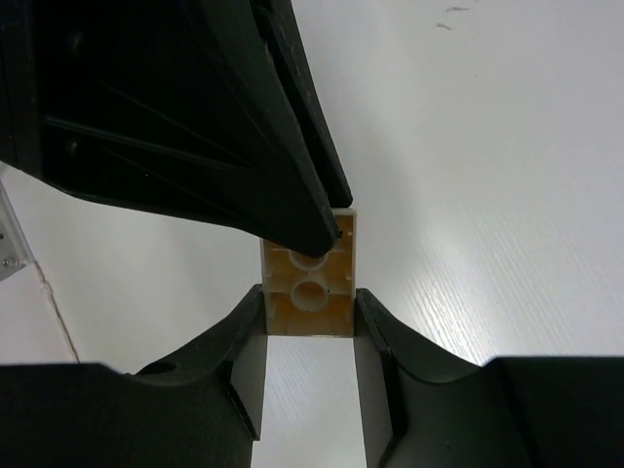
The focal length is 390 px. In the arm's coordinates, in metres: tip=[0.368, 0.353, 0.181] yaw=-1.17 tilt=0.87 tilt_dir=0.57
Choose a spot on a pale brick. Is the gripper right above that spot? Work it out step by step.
Pale brick: pixel (309, 277)
Spot straight below the gripper: (311, 294)
Offset right in the picture ≈ 0.004 m
Offset up in the picture ≈ 0.009 m
Picture right, in the arm's axes = (cos(yaw), sin(yaw)) = (cos(-1.17), sin(-1.17)) = (0.390, -0.921)
Picture up, in the arm's axes = (-sin(yaw), cos(yaw)) = (0.921, 0.390)
Move = offset right * picture right + offset up * picture up = 0.004 * (0.390, -0.921) + 0.009 * (0.921, 0.390) = (0.010, 0.000) m
Goal = tip + move = (0.368, 0.353) + (0.010, 0.000) = (0.378, 0.353) m
Length of the move = sqrt(0.010^2 + 0.000^2) = 0.010 m
Lined up (within 0.02 m)? 0.010 < 0.02, so yes
